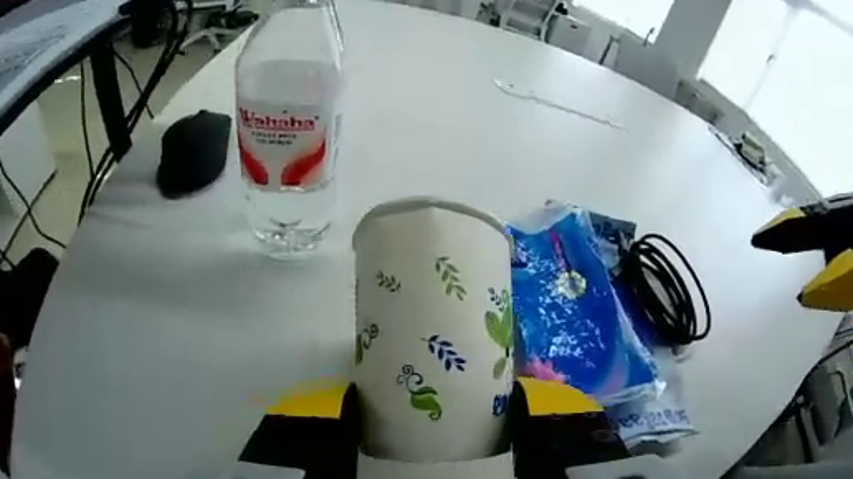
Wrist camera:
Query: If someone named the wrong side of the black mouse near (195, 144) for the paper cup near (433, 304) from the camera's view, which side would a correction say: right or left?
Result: Right.
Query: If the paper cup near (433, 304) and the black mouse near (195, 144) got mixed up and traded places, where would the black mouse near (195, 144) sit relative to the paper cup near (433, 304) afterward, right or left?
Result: Right.
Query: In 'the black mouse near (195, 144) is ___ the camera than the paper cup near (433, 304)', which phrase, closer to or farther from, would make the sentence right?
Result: Farther from.
